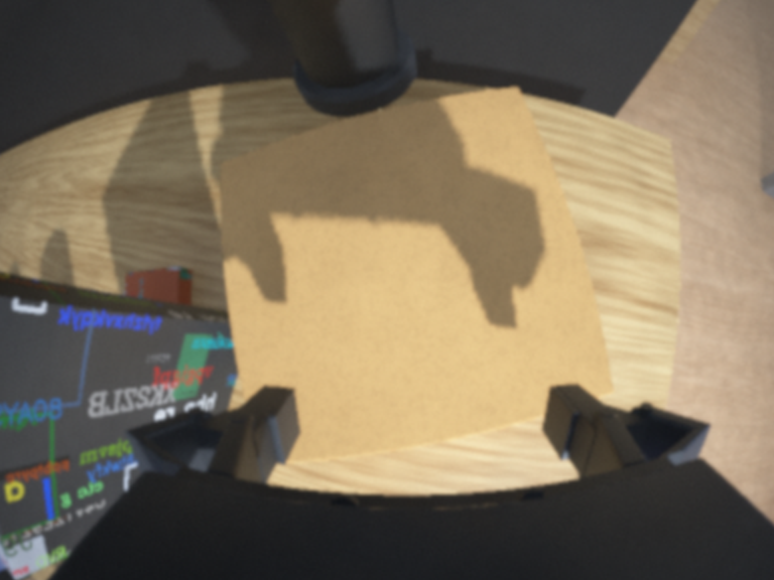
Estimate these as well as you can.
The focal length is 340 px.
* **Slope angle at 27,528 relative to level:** 90°
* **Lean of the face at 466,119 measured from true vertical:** 90°
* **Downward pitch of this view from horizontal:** 79°
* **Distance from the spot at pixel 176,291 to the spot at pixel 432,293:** 17 centimetres
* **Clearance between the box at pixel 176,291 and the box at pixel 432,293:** 5 centimetres
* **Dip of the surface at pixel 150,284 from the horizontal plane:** 0°
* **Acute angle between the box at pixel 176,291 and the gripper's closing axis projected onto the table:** 2°
